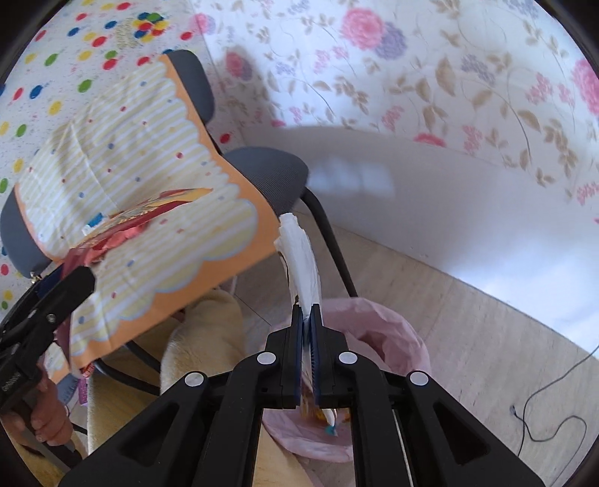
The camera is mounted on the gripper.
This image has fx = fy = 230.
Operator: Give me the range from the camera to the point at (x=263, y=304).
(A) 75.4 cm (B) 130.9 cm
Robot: (A) 75.4 cm
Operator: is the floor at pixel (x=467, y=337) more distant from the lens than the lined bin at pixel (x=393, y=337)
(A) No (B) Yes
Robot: (B) Yes
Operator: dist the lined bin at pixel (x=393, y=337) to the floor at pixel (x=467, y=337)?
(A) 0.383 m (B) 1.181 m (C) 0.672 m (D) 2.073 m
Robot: (A) 0.383 m
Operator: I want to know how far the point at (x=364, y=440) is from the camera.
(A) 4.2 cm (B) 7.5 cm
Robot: (A) 4.2 cm
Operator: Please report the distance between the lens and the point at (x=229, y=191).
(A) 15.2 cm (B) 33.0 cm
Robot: (B) 33.0 cm
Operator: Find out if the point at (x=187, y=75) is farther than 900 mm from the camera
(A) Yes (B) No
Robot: (B) No
